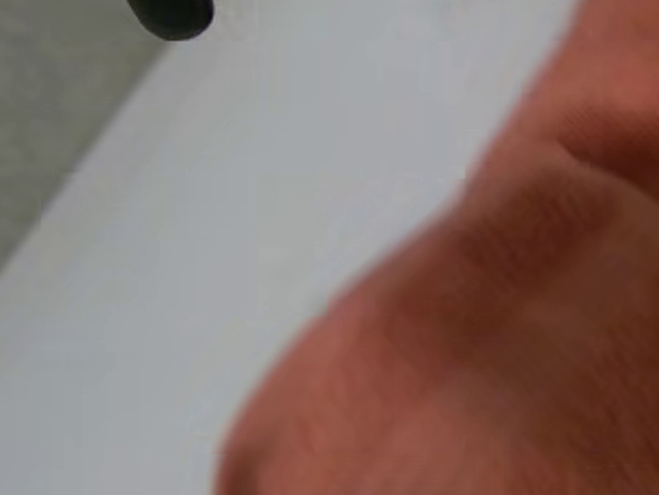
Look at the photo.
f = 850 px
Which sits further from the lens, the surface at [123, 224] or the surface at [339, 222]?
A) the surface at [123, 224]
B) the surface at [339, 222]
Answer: A)
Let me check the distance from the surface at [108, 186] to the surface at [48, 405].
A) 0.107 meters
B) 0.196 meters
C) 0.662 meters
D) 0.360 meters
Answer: B)
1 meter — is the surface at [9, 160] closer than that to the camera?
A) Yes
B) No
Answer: A)
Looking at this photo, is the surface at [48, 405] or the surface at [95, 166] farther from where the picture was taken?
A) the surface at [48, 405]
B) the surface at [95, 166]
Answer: B)
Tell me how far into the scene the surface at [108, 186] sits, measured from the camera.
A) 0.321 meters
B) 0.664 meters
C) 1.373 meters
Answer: B)
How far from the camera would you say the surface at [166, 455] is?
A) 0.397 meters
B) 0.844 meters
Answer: A)
